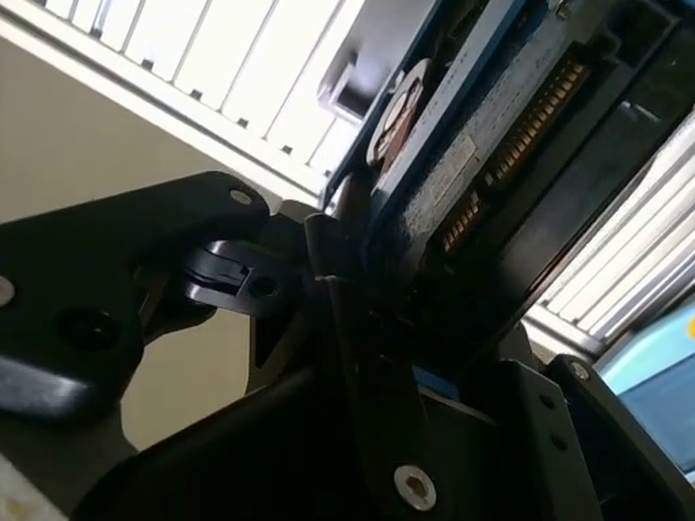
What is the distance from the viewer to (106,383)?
0.067 m

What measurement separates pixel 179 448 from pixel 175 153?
1.351m

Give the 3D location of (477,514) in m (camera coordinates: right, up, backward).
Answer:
(0.019, -0.036, -0.076)

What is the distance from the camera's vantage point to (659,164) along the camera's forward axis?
1.389 feet

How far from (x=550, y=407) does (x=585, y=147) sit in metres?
0.047

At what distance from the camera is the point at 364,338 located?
0.292ft

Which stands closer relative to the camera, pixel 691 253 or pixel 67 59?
pixel 67 59

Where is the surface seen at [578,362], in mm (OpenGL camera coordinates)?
(52, -23, -119)

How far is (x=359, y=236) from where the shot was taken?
0.446 ft

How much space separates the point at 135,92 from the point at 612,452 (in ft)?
1.393

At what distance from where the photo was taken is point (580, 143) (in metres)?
0.091

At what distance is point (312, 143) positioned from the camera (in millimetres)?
437

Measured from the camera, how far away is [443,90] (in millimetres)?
130

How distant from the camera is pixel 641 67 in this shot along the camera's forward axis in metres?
0.084

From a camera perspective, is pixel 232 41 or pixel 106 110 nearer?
pixel 232 41

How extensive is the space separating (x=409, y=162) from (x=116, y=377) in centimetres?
8.5

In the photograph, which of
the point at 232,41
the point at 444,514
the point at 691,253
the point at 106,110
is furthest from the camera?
the point at 106,110

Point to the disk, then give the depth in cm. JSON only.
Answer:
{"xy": [477, 145], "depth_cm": 10.6}
